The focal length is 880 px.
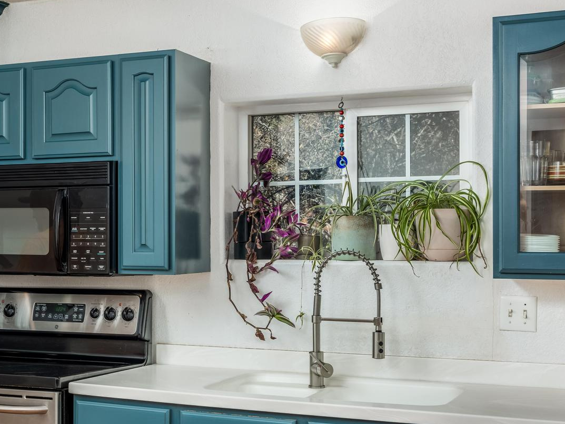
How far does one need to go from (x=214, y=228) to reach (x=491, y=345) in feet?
3.42

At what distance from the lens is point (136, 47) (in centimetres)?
331

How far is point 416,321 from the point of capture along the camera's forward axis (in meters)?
2.98

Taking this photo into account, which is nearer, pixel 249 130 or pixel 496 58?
pixel 496 58

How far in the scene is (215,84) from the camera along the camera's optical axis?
323 cm

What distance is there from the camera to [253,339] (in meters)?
3.16

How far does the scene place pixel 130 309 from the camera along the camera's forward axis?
3218mm

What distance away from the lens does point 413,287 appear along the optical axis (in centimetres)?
299

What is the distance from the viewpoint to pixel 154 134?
116 inches

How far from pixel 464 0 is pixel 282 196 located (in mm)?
916

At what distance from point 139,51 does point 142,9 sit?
0.16 meters

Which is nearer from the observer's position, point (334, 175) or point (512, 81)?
point (512, 81)

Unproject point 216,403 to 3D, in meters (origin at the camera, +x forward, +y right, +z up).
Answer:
(2.54, -0.19, -0.56)

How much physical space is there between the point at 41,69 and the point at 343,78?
1062 millimetres

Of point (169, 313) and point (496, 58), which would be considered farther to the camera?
point (169, 313)

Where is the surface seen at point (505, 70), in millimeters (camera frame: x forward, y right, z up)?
(2657, 641, 409)

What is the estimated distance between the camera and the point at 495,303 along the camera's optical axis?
291 cm

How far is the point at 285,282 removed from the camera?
3149 millimetres

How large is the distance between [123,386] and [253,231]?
823mm

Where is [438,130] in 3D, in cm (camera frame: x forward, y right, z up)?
(313, 53, 28)

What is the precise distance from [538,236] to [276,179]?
1032 millimetres
